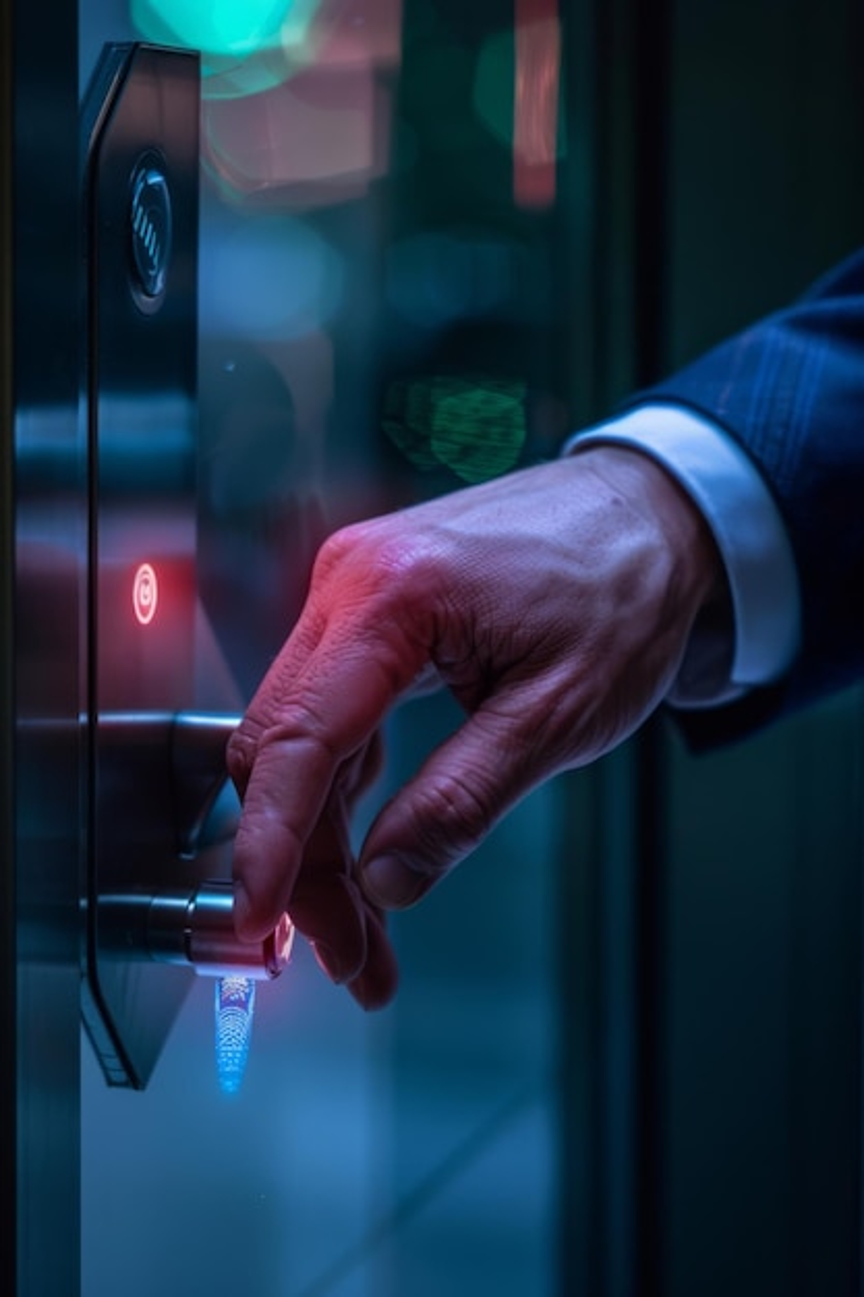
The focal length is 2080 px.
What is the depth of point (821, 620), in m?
0.592
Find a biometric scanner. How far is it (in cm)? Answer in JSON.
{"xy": [150, 585], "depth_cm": 46.7}
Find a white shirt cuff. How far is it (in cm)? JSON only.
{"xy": [730, 529], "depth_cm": 55.3}
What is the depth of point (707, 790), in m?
0.725
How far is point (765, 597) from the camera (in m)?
0.570
